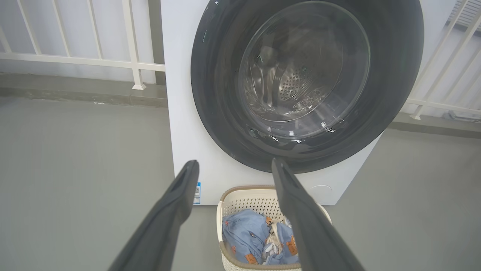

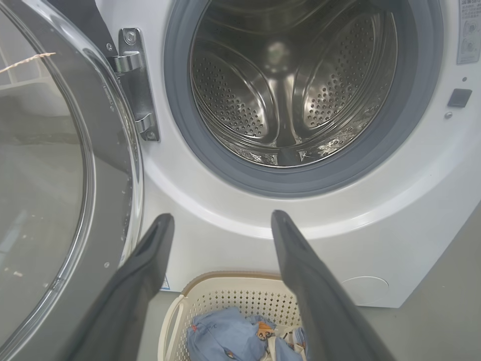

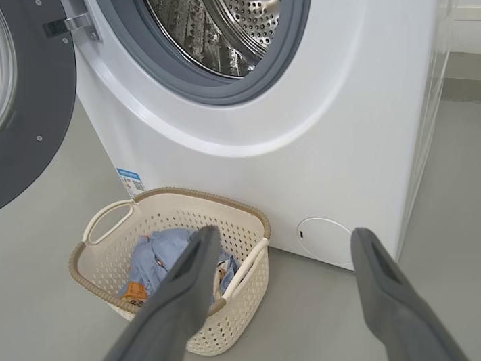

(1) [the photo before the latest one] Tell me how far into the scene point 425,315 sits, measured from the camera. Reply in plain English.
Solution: The depth at point 425,315 is 21.3 inches.
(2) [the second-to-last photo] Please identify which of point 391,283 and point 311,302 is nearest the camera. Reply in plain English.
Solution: In the depth comparison of point 391,283 and point 311,302, the closer one is point 311,302.
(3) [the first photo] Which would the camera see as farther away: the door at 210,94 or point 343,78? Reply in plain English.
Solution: Of the pair the door at 210,94 and point 343,78, the one farther out is point 343,78.
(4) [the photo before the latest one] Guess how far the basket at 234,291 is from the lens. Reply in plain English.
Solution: Looking through the camera, the basket at 234,291 is about 19.1 inches away.
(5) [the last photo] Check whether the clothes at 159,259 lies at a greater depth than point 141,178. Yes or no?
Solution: no
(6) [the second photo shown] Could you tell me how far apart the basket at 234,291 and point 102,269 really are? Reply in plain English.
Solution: The vector from the basket at 234,291 to point 102,269 has a length of 11.3 inches.
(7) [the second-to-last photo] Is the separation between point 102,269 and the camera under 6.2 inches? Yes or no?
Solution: no
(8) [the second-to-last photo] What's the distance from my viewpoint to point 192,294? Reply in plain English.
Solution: Point 192,294 sits 17.5 inches from the camera.
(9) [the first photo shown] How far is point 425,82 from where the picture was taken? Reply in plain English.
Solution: The camera is separated from point 425,82 by 52.3 inches.
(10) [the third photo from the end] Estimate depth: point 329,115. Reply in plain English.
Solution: Point 329,115 sits 19.5 inches from the camera.
